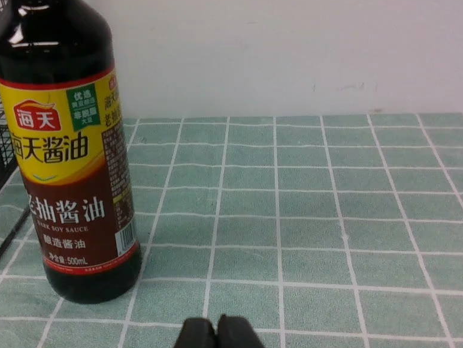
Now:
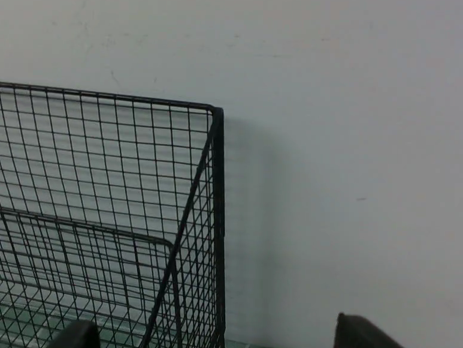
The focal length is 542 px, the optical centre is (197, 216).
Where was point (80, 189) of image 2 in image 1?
out of view
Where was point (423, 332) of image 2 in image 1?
[219, 72]
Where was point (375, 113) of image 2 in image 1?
out of view
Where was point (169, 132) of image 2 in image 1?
out of view
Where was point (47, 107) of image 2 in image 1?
out of view
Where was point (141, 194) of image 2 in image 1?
out of view
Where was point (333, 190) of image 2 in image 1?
out of view
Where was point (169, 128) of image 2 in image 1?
out of view
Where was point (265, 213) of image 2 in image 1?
out of view
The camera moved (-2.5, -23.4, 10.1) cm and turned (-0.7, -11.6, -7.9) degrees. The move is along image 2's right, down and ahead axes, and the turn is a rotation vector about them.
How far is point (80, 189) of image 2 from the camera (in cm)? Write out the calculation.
Match in image 1: out of view, so can't triangulate
Depth ≈ 44.3 cm
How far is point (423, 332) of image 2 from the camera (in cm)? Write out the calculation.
Match in image 1: (219, 72)
Lens distortion: small
Without the rotation = (219, 72) rotated by (0.7, 11.6, 7.9) degrees = (352, 72)
Parallax in y = 72 - 332 = -260 px
Pixels from centre = 72 - 216 = -144 px
Depth = (focal length · move down - pixels from centre · move ahead) / parallax = (542 · (-23.4) - (-144) · 10.1) / (-260) = (-12682.8 - (-1454.4)) / (-260) = -11228.4 / (-260) = 43.2 cm
